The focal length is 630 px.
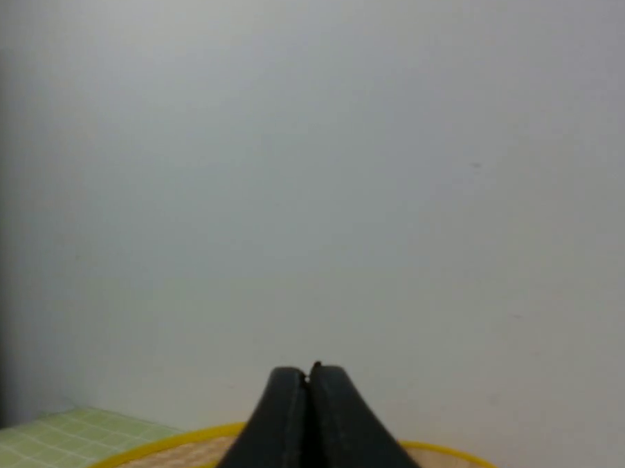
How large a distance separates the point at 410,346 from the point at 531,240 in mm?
189

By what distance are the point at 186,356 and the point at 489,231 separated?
507 millimetres

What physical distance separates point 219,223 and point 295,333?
0.187 m

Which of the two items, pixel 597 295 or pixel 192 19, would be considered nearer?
pixel 597 295

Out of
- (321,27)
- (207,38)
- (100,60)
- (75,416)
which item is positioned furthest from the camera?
(75,416)

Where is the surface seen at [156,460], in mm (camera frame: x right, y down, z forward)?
(-217, 315, 860)

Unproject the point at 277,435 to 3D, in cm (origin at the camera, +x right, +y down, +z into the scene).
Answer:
(-0.5, 2.8, 8.8)

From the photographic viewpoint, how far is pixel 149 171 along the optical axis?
928 millimetres

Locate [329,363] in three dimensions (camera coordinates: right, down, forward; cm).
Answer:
(2.1, 16.6, 80.1)

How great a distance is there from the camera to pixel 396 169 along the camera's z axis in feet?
2.330

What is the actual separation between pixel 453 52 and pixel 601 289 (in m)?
0.277

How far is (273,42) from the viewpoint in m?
0.775

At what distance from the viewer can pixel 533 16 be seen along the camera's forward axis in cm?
61.1

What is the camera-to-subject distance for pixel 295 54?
76.1 cm

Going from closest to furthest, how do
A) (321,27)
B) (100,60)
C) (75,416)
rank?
(321,27)
(100,60)
(75,416)

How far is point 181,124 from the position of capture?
0.879 m

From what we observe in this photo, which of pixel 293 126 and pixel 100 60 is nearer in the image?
pixel 293 126

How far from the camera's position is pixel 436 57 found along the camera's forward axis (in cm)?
66.8

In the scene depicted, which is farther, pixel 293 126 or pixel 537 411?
pixel 293 126

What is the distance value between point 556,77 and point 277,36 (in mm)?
331

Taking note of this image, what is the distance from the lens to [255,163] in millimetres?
818

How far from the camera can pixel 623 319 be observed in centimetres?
60.7

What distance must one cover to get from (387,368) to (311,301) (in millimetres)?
126
